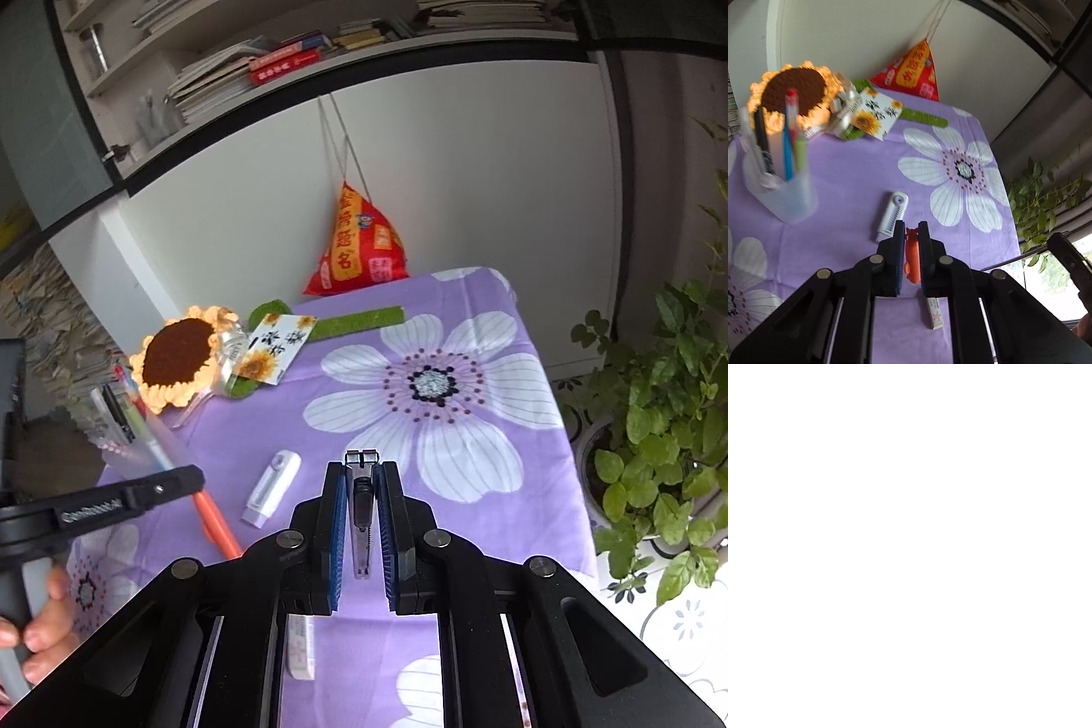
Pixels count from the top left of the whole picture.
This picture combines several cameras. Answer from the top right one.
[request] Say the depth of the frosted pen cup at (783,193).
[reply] I'd estimate 0.123 metres.
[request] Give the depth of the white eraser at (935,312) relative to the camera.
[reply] Approximately 0.173 metres.
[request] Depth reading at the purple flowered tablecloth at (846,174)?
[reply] That's 0.242 metres.
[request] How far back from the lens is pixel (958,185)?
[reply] 0.301 metres or so.
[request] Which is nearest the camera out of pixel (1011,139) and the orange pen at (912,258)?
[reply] It's the orange pen at (912,258).
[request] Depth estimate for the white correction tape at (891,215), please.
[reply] The camera is 0.219 metres from the white correction tape at (891,215).
